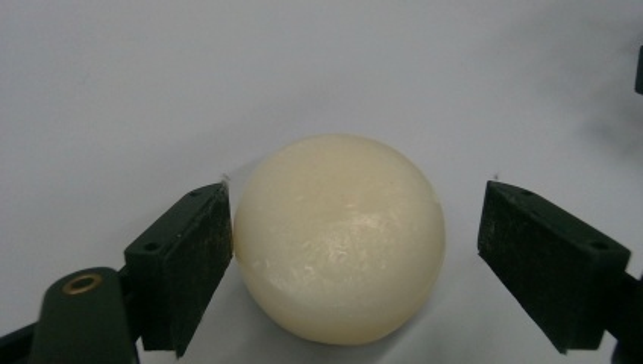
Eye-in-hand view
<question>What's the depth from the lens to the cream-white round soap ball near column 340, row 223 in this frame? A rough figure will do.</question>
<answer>It's about 10cm away.</answer>
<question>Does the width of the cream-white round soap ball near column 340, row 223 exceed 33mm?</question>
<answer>Yes.</answer>
